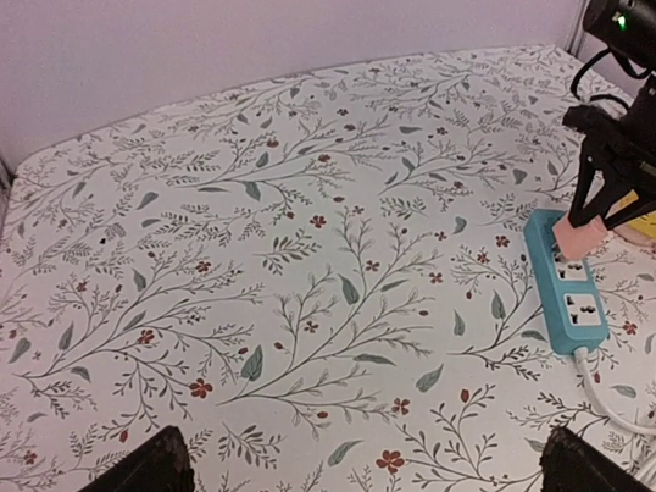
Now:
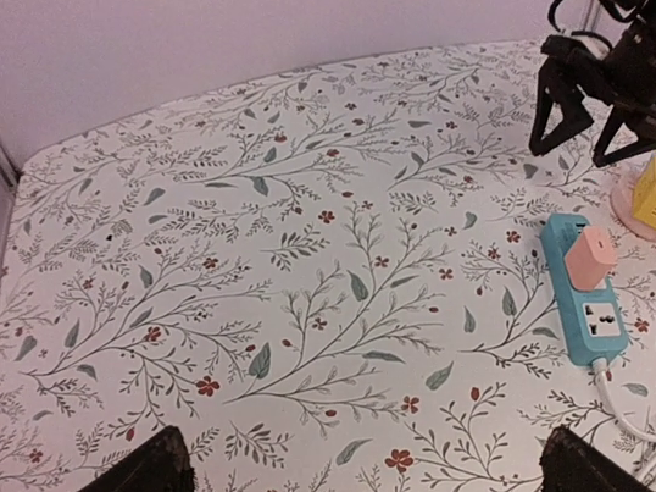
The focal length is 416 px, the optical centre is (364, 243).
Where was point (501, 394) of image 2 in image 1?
[491, 396]
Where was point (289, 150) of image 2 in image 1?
[281, 155]
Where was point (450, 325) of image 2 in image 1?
[440, 328]
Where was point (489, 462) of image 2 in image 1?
[479, 462]
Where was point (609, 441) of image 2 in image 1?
[598, 441]
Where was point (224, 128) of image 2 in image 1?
[217, 133]
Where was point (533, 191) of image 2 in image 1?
[522, 196]
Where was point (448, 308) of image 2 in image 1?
[437, 311]
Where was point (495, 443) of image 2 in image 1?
[485, 444]
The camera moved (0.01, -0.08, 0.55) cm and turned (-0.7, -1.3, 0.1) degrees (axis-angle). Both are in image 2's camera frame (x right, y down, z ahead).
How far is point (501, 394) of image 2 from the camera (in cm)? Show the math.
Same point in image 1: (491, 396)
Lens distortion: too large to triangulate
Estimated depth: about 31.5 cm
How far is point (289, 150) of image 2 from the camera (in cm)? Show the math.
Same point in image 1: (281, 155)
Lens distortion: small
Without the rotation = (281, 155) rotated by (0.7, 1.3, -0.1) degrees = (290, 150)
Disparity in x = 290 - 289 = 1 px, too small to triangulate
Estimated depth: about 49.6 cm
